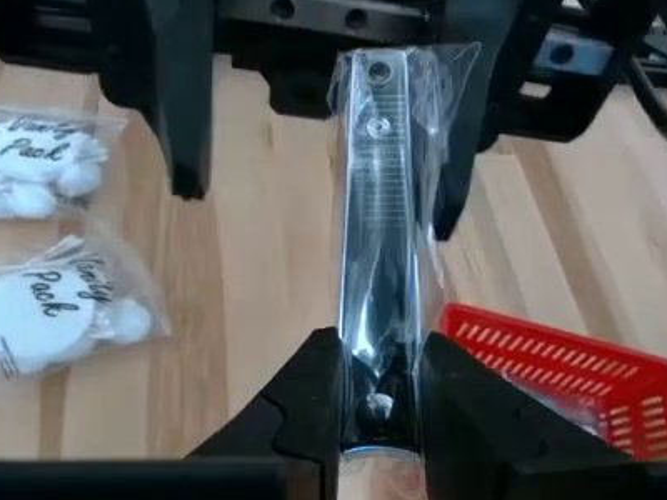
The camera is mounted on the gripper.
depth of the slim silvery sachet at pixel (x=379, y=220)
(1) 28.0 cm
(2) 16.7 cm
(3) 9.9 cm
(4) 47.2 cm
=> (3)
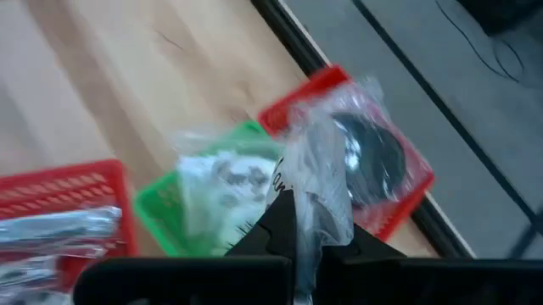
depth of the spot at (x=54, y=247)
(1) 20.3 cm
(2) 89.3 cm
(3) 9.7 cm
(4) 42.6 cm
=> (1)
